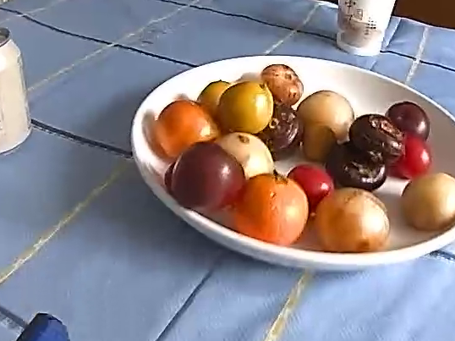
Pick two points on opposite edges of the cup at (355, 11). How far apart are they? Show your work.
True size ≈ 6.2 cm
Opposite edges: (337, 6), (389, 22)
Size in pixels = sqrt((389 - 337)^2 + (22 - 6)^2) = 54 px
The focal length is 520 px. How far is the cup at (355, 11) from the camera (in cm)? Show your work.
Distance = focal length * true size / size in pixels = 520 * 6.2 / 54 = 59.7 cm
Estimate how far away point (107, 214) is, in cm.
33.0
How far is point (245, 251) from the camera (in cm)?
28.3
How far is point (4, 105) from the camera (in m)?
0.349
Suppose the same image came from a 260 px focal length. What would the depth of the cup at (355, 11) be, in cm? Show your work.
Distance = focal length * true size / size in pixels = 260 * 6.2 / 54 = 29.9 cm
